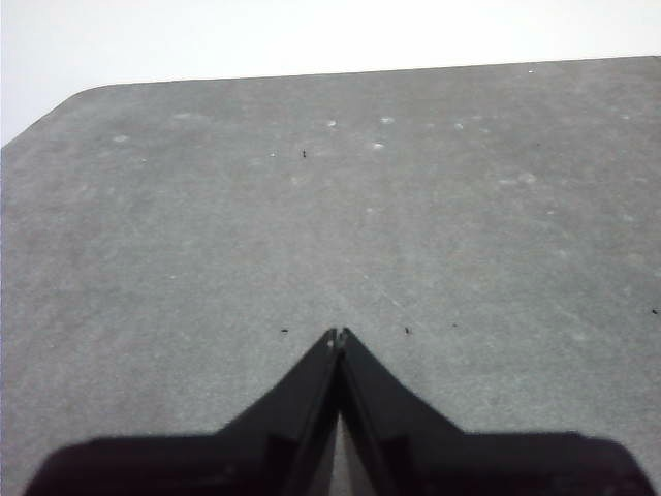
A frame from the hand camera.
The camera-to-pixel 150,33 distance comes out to 667 mm.
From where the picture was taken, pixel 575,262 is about 322 mm away.
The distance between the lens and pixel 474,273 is 317 mm.
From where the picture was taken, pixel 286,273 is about 327 mm away.
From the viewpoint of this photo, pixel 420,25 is 672 mm away.
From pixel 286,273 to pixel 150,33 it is 522 mm.
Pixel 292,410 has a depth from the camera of 86 mm.
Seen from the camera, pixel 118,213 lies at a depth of 404 mm.
